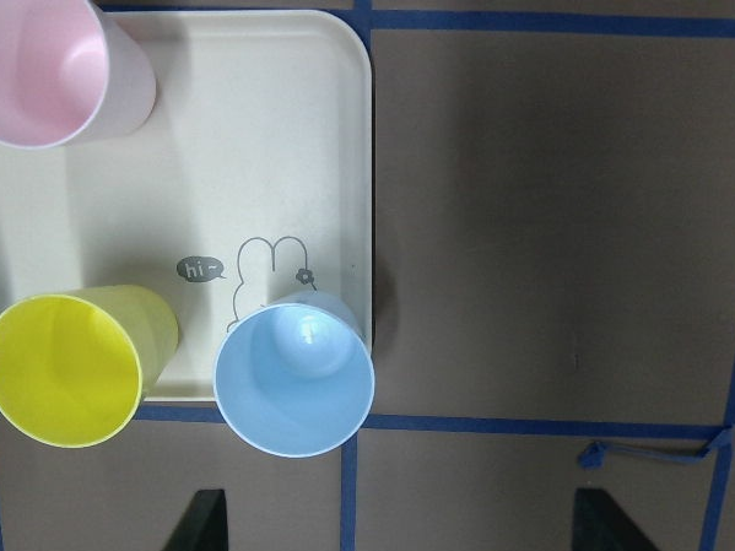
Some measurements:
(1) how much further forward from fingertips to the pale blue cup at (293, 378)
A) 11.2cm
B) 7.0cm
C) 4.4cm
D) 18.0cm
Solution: D) 18.0cm
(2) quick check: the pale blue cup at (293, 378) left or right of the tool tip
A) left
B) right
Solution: A) left
